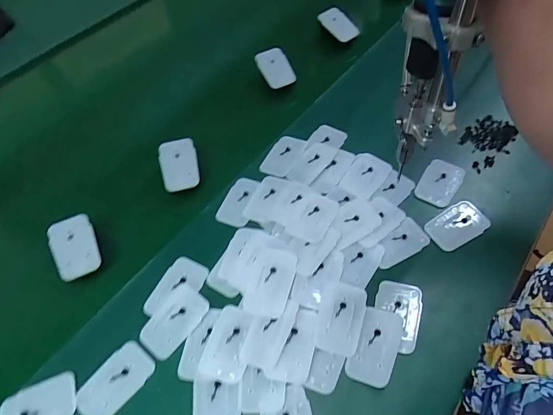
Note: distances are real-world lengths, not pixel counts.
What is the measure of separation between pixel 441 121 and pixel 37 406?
0.44 m

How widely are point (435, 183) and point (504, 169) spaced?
91 millimetres

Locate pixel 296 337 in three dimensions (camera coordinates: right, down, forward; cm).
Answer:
(2.0, 12.8, 36.4)

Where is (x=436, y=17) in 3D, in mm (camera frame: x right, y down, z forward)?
(100, -118, 222)

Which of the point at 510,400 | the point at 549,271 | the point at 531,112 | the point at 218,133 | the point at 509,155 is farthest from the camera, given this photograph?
the point at 218,133

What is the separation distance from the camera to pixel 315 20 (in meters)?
0.66

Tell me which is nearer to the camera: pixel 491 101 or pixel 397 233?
pixel 397 233

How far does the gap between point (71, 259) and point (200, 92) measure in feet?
1.59

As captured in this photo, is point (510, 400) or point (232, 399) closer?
point (510, 400)

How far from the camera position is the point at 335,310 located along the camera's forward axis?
1.223 ft

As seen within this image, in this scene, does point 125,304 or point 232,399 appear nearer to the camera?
point 232,399

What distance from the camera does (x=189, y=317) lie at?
398 millimetres

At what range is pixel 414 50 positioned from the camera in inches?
9.63

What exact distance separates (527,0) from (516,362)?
239 millimetres

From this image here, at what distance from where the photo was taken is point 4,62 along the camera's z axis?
853 millimetres

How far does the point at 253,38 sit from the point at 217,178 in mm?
444

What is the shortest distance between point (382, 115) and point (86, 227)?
0.47 metres

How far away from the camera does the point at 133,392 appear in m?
0.37

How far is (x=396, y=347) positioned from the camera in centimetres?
34.9

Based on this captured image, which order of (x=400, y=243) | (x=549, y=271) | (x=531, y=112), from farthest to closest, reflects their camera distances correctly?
1. (x=400, y=243)
2. (x=531, y=112)
3. (x=549, y=271)

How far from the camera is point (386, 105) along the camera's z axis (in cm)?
61.1

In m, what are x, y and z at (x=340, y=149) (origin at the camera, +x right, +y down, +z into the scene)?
(0.087, -0.078, 0.496)

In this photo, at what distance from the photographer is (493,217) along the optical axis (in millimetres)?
413
